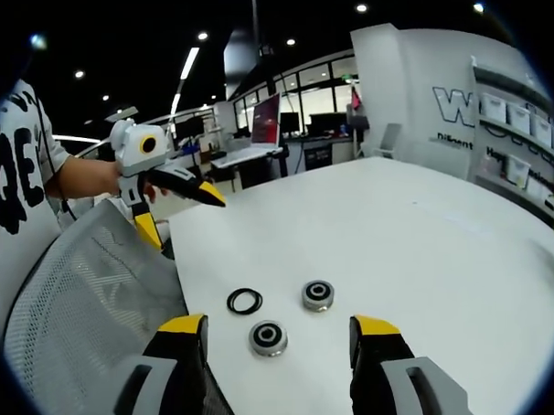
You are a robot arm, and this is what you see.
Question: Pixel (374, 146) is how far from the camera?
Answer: 193.0 cm

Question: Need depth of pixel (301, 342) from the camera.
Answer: 17.7 cm

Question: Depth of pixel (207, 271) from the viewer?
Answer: 30.4 cm

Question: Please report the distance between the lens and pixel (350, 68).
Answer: 230.9 cm

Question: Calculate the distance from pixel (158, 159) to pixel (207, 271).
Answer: 20.0 cm

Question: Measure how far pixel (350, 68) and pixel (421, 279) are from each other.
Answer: 325.7 cm

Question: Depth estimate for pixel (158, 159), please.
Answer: 24.3 cm

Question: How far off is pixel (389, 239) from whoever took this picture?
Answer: 31.7 cm

